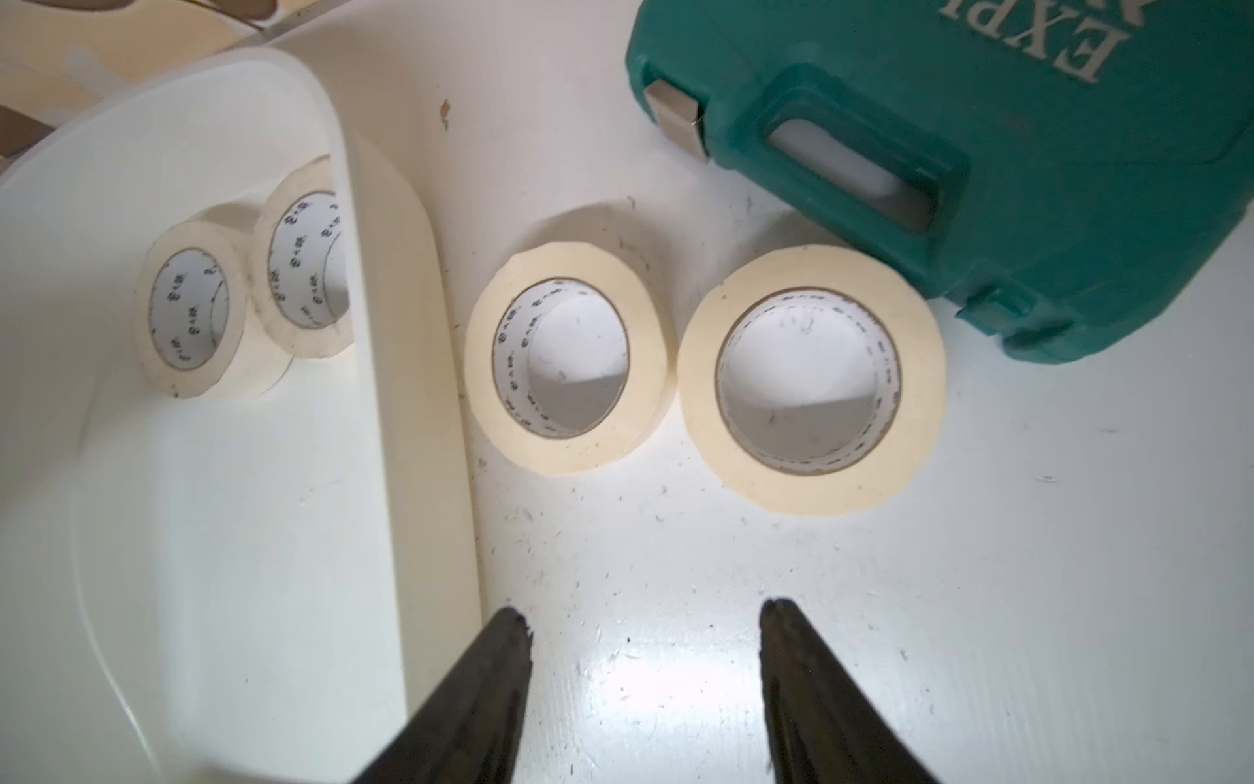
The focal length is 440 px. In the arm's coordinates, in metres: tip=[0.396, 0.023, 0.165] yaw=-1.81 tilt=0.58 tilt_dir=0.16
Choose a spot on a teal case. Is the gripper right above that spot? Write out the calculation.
Teal case: pixel (1017, 171)
Where the gripper would land: (711, 505)
Error right in the picture: about 0.120 m
Error up in the picture: about 0.134 m
Picture right, in the arm's axes = (cos(yaw), sin(yaw)) = (cos(-1.81), sin(-1.81)) = (-0.237, -0.972)
Picture up, in the arm's axes = (-sin(yaw), cos(yaw)) = (0.972, -0.237)
Move = error right * picture right + error up * picture up = 0.120 * (-0.237, -0.972) + 0.134 * (0.972, -0.237) = (0.102, -0.148) m
Goal = tip + move = (0.396, 0.023) + (0.102, -0.148) = (0.498, -0.125) m
Length of the move = sqrt(0.102^2 + (-0.148)^2) = 0.180 m
Lined up (within 0.02 m)? 0.180 >= 0.02, so no
